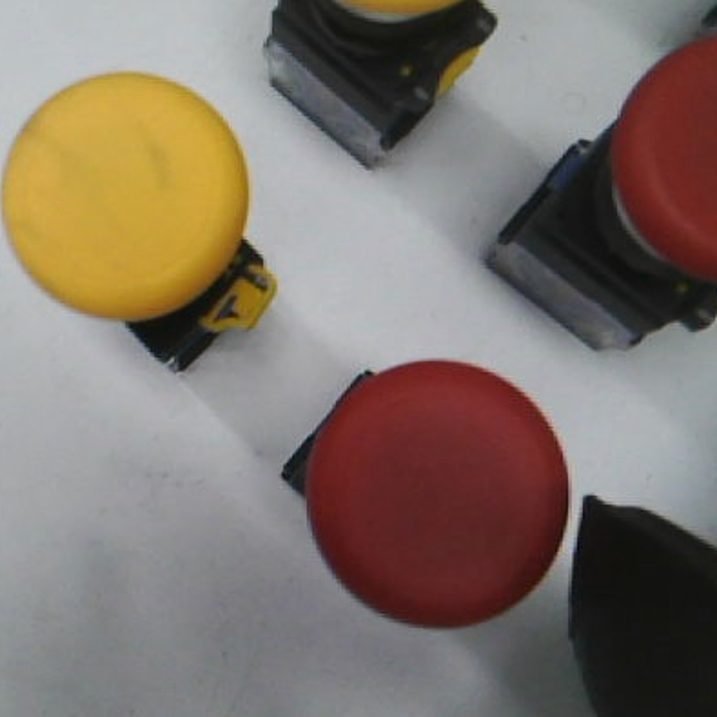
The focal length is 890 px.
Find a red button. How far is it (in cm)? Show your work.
Position in the image: (438, 485)
Opposite edges: (436, 362), (436, 625)
Span in pixels = 625 - 362 = 263 px
Physical span ~ 3.8 cm
Depth = focal length * physical span / span in pixels = 890 * 3.8 / 263 = 12.9 cm
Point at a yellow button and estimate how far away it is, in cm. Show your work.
Position in the image: (124, 191)
Opposite edges: (39, 109), (212, 282)
Span in pixels = sqrt((212 - 39)**2 + (282 - 109)**2) = 245 px
Physical span ~ 3.8 cm
Depth = focal length * physical span / span in pixels = 890 * 3.8 / 245 = 13.8 cm
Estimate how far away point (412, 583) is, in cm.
12.8
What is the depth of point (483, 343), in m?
0.21
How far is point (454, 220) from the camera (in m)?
0.21
